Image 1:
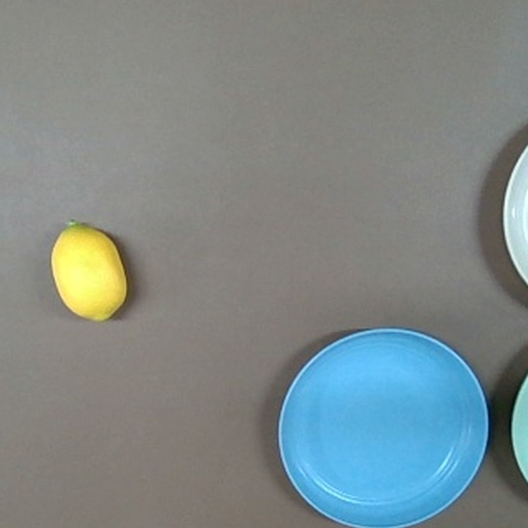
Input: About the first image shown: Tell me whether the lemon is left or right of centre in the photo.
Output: Left
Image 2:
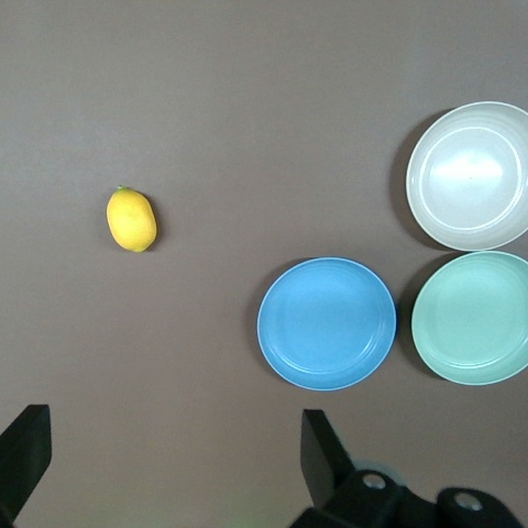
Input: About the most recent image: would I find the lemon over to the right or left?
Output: Left
